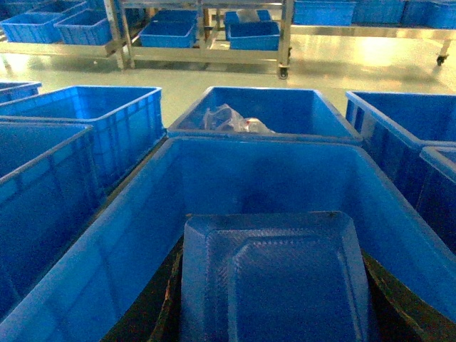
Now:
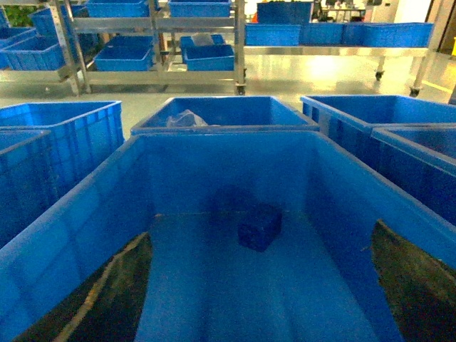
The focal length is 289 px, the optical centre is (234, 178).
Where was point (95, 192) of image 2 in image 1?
[128, 209]
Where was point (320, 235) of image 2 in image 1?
hidden
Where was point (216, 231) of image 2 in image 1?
hidden
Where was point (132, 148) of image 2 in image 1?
[167, 154]
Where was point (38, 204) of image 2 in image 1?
[80, 197]
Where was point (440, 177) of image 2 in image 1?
out of view
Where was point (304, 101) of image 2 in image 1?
[349, 98]
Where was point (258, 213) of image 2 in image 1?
hidden
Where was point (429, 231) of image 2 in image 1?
out of view
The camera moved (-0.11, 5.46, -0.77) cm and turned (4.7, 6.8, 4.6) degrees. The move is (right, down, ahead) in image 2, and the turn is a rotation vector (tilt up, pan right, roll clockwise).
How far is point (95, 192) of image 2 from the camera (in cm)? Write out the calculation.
Match in image 1: (128, 209)
Lens distortion: small
Without the rotation = (128, 209) rotated by (-4.7, -6.8, -4.6) degrees = (89, 246)
Disparity in y = 246 - 192 = 54 px
Pixels from centre = 246 - 178 = 68 px
Depth = (focal length × move down - pixels from centre × move ahead) / disparity = (289 × 5.46 - 68 × (-0.77)) / 54 = (1577.94 - (-52.36)) / 54 = 1630.3 / 54 = 30.2 cm
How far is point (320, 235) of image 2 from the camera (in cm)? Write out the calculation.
Match in image 1: hidden, so can't triangulate
Depth by eye ≈ 45.6 cm
